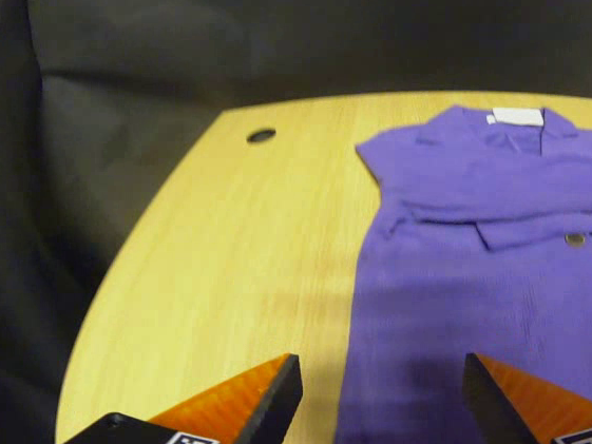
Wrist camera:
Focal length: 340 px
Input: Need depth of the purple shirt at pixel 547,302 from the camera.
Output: Close to 24.3 cm.
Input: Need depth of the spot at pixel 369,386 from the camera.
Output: Close to 25.0 cm.
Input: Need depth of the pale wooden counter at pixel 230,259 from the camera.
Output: Close to 40.9 cm.
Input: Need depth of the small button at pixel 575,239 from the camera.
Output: Close to 27.9 cm.
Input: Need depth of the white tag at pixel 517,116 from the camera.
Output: Close to 48.8 cm.
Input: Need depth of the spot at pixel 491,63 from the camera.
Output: Close to 51.6 cm.
